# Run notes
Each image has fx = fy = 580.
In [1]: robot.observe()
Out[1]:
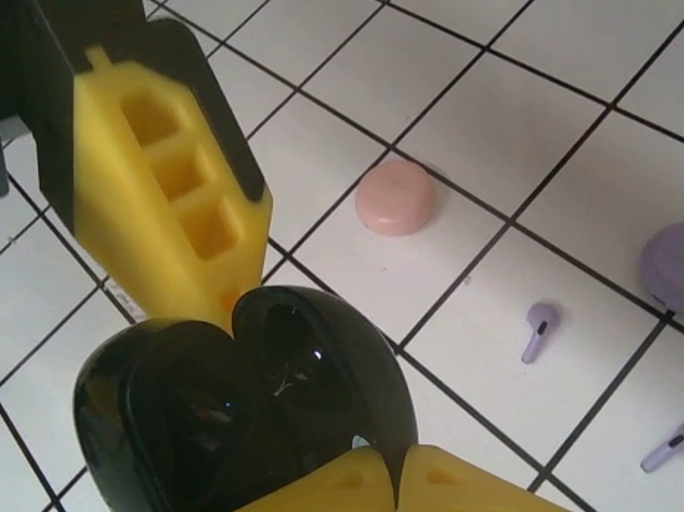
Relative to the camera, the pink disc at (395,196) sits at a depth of 35.1 cm.
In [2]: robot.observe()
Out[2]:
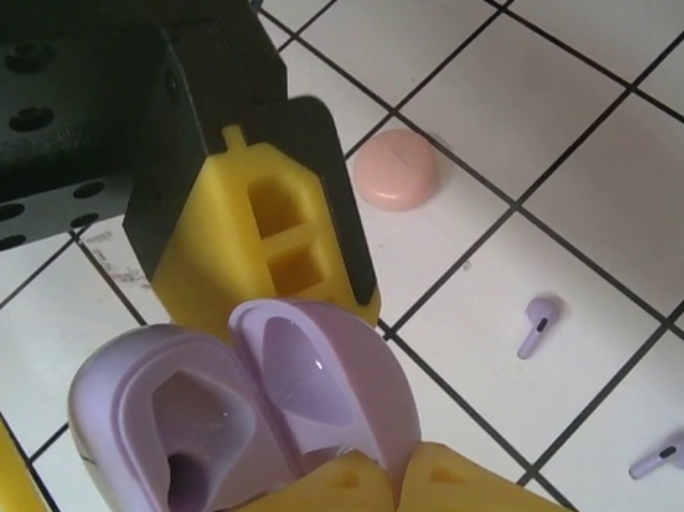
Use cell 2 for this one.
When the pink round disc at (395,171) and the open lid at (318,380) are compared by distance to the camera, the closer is the open lid.
